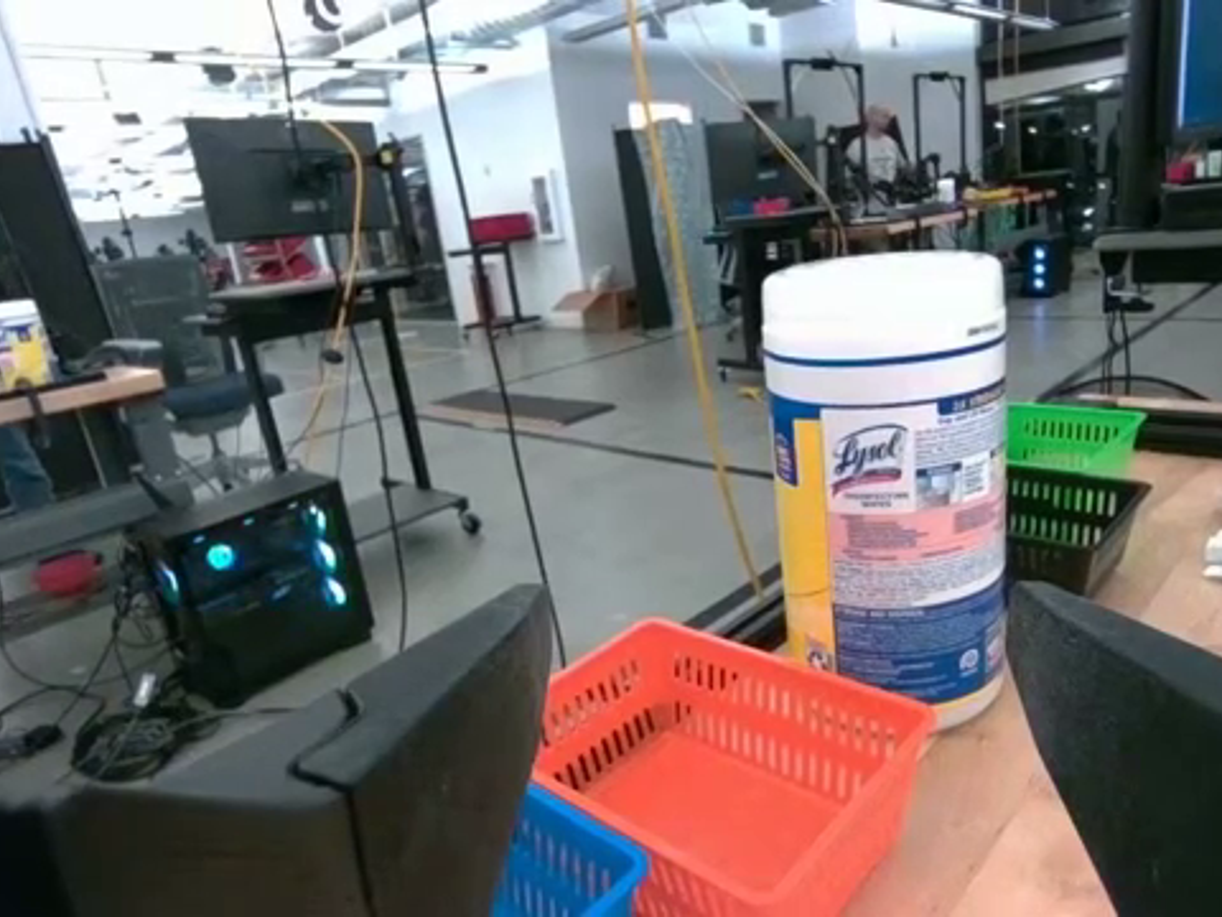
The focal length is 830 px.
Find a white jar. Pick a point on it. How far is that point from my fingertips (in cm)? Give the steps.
Where the fingertips would meet: at (776, 611), depth ≈ 11.0 cm
White jar: at (882, 472), depth ≈ 33.7 cm
Forward = object depth − fingertip depth = 33.7 − 11.0 = 22.7 cm
Right of the fingertips ≈ 6.4 cm
Down from the fingertips ≈ -1.7 cm
Straight-line distance = √(forward² + right² + down²) = √(22.7² + 6.4² + (-1.7)²) = 23.6 cm
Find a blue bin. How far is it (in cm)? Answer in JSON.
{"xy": [558, 864], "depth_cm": 27.5}
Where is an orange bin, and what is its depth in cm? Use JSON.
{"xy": [731, 750], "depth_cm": 37.9}
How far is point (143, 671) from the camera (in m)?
2.040
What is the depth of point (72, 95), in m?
4.152
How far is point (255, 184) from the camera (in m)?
2.114
